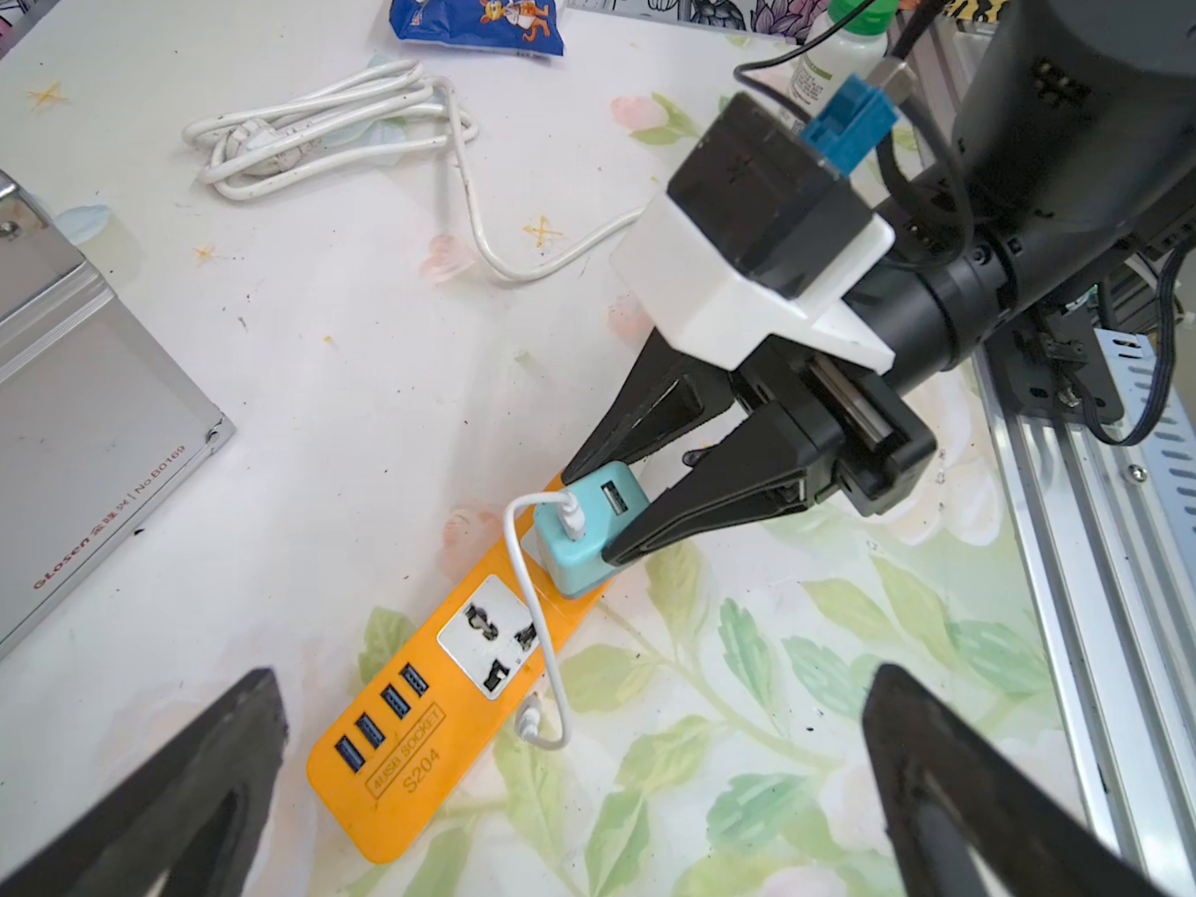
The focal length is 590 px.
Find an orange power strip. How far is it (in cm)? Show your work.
Pixel: (430, 736)
Endpoints: (395, 656), (496, 734)
Span in the image = √((496 − 395)² + (734 − 656)²) = 128 px
Physical span ≈ 5.0 cm
Distance from the camera = focal length × physical span / span in the image = 590 × 5.0 / 128 = 23.0 cm
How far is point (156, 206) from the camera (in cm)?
38.9
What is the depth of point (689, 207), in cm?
12.4
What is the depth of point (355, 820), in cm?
21.5
